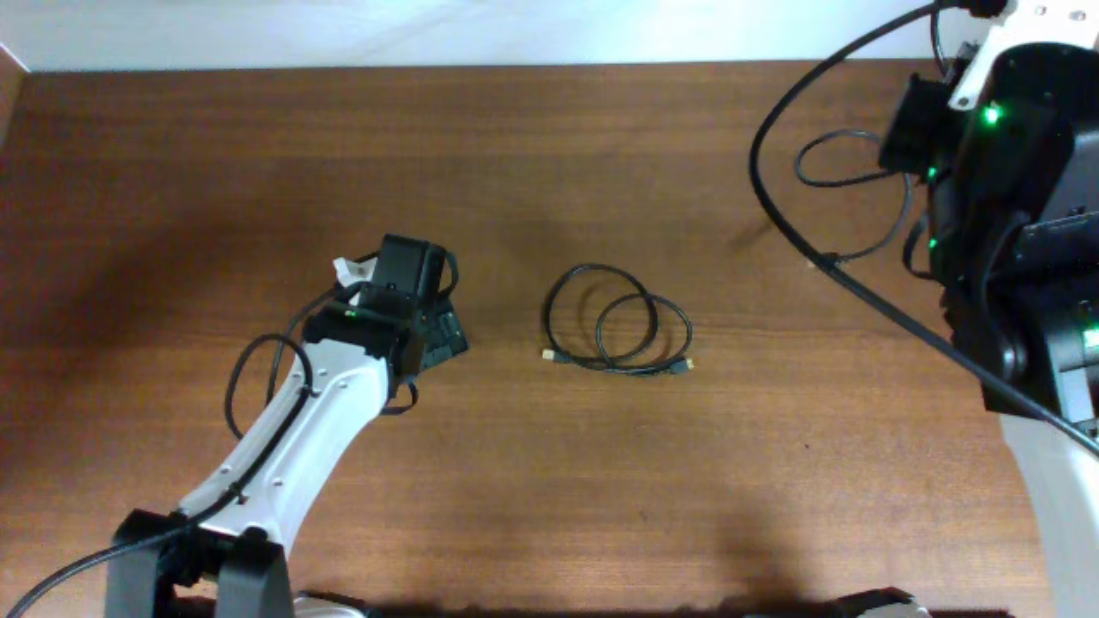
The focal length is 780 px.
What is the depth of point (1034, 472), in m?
0.389
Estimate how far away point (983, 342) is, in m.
0.375
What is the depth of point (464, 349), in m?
0.814
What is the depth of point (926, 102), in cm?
47.0
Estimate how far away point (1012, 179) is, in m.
0.372
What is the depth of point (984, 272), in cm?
38.9
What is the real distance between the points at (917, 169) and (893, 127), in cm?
3.7
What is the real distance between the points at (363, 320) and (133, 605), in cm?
25.1
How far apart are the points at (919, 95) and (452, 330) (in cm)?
49.5
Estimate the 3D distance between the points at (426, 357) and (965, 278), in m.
0.521
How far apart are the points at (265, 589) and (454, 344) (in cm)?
41.4
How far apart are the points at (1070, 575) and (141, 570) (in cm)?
47.9
